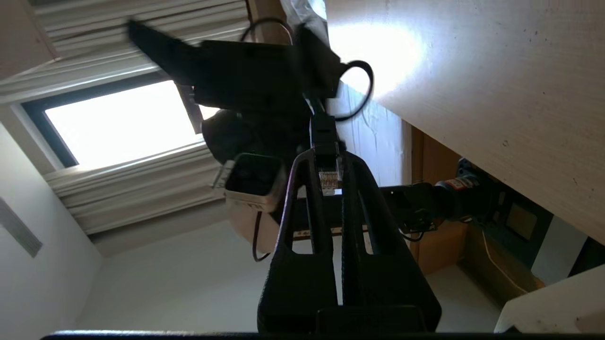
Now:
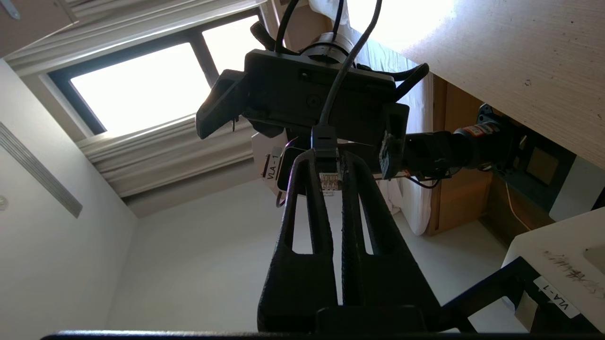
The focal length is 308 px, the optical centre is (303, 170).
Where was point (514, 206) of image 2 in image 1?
[490, 251]
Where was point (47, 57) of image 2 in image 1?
[22, 88]
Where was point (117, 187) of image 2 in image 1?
[84, 223]
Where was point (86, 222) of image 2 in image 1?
[45, 261]
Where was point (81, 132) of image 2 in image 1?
[50, 164]
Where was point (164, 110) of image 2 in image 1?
[142, 145]
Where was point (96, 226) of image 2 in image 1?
[55, 266]
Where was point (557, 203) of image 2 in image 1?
[538, 259]
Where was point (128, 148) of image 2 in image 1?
[100, 183]
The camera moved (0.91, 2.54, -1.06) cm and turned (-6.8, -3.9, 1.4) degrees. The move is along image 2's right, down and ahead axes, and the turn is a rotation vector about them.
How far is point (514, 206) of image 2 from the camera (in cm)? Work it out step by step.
Same point in image 1: (490, 251)
Lens distortion: small
Without the rotation = (490, 251) rotated by (6.8, 3.9, -1.4) degrees = (517, 211)
Parallax in y = 211 - 206 = 5 px, too small to triangulate
Estimated depth ≈ 163.7 cm
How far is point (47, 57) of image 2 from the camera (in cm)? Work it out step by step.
Same point in image 1: (22, 88)
Lens distortion: small
Without the rotation = (22, 88) rotated by (6.8, 3.9, -1.4) degrees = (47, 60)
Parallax in y = 60 - 57 = 3 px, too small to triangulate
Estimated depth ≈ 198.6 cm
